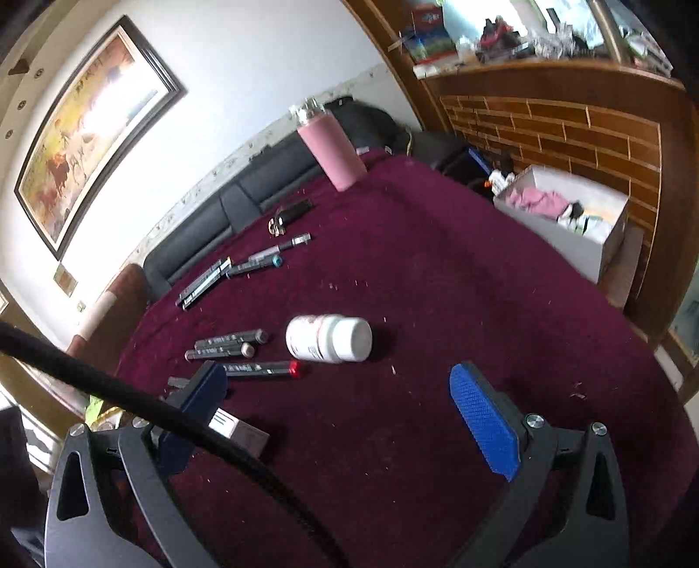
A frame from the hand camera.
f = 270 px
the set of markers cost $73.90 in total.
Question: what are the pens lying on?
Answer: they're lying on a dark maroon, cloth-like surface.

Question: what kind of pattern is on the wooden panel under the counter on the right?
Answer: it has a brick-like pattern of brown rectangles with lighter lines between them.

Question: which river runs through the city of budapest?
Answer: the danube runs through budapest.

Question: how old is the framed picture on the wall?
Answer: can't tell from the photo

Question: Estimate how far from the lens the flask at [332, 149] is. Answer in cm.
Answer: 41.3

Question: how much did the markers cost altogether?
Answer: the markers cost $73.90 altogether.

